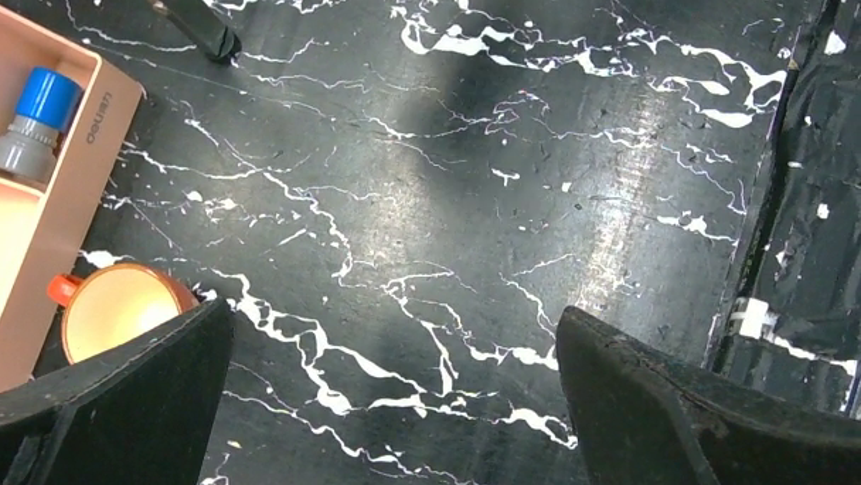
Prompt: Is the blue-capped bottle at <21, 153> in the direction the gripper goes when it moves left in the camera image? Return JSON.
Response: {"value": "yes"}

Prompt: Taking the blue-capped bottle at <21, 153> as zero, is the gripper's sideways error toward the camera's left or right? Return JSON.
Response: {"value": "right"}

